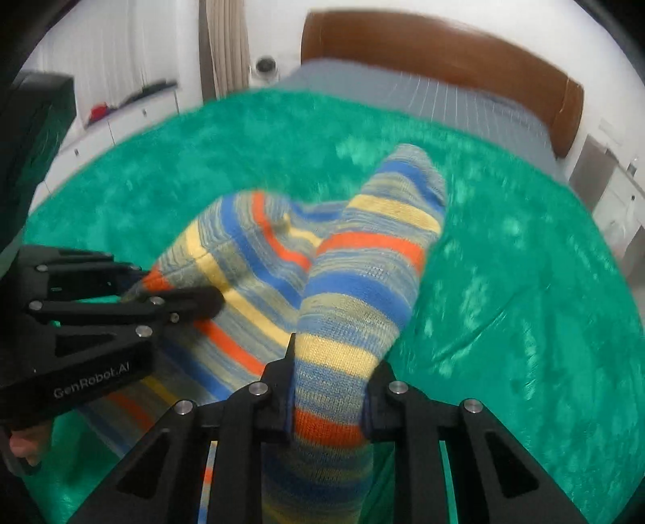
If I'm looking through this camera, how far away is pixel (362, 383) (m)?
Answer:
0.079 metres.
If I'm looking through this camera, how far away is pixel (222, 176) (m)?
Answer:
0.285 metres.
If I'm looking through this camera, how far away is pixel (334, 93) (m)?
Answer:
0.739 metres.
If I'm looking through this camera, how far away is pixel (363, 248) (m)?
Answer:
0.101 metres.
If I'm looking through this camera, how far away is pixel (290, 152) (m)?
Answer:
0.337 metres.
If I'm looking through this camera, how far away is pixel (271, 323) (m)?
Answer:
0.127 metres.
